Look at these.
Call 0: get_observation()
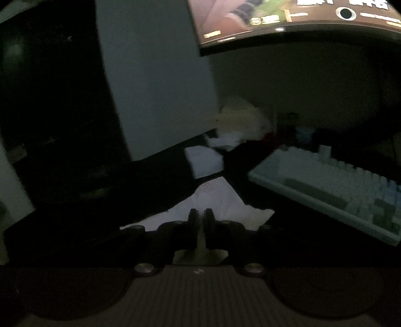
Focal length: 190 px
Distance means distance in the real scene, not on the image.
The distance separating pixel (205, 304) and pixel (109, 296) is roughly 1 inch.
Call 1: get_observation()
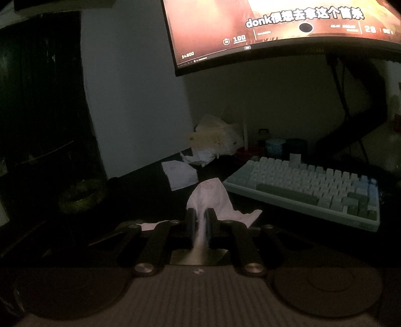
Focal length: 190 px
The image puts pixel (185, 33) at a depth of 12 inches.
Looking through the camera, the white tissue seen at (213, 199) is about 6 inches away.
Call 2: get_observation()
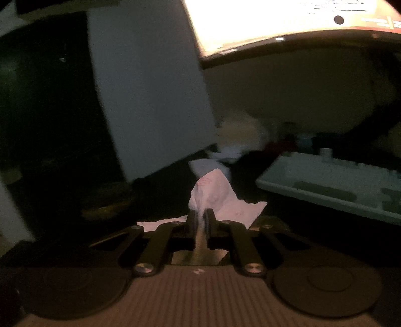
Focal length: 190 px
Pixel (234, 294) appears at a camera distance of 2 inches.
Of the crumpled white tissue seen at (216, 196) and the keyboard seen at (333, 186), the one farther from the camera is the keyboard.
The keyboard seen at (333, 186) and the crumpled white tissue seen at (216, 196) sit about 10 inches from each other.
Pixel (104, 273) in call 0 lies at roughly 2 inches from the camera.
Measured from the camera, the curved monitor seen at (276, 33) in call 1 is 9 inches away.
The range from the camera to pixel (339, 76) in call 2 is 14 inches.
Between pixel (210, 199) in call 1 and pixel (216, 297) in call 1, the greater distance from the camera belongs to pixel (210, 199) in call 1.
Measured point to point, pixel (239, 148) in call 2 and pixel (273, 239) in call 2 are 18 inches apart.
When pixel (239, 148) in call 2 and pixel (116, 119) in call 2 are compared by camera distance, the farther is pixel (116, 119) in call 2.
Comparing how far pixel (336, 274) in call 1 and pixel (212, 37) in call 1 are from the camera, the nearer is pixel (336, 274) in call 1.
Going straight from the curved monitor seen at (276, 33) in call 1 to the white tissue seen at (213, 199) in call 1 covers 11 inches.
